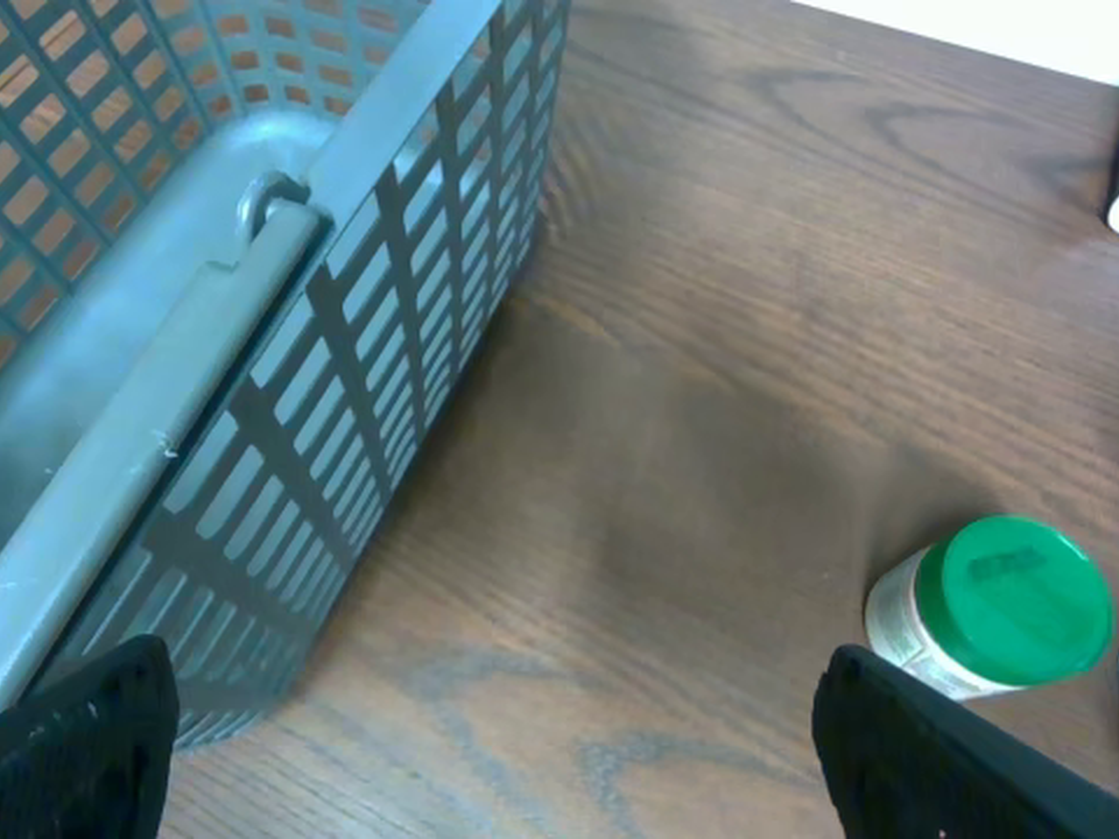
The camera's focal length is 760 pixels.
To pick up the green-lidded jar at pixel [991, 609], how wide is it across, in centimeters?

roughly 6.5 cm

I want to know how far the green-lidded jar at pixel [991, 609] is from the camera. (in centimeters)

roughly 29.8 cm

